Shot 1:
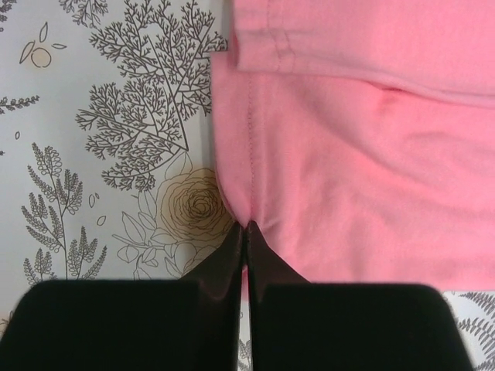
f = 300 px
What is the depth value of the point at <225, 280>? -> ~78 millimeters
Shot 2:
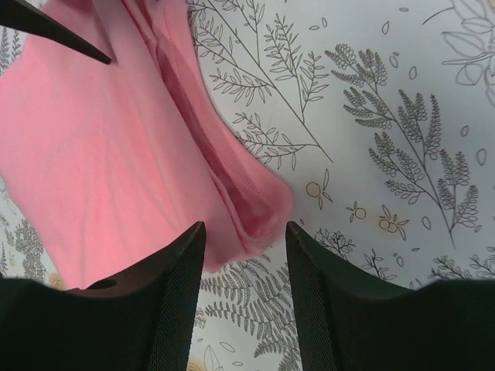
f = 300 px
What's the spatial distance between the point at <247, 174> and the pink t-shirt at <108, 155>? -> ~101 millimeters
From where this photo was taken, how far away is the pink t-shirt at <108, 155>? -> ~210 millimeters
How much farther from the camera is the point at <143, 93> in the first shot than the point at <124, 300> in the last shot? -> 76 millimeters
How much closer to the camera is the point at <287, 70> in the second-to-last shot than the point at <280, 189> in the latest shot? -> 44 millimeters
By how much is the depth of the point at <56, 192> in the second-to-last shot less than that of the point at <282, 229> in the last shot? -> 47 millimeters
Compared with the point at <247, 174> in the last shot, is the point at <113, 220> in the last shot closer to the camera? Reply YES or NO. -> NO
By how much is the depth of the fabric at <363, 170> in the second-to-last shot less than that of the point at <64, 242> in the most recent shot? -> 94 millimeters
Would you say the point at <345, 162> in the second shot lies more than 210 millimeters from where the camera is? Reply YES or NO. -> NO
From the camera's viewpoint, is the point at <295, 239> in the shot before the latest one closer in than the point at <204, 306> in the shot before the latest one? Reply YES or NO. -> NO
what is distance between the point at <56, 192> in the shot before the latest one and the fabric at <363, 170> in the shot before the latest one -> ~144 millimeters
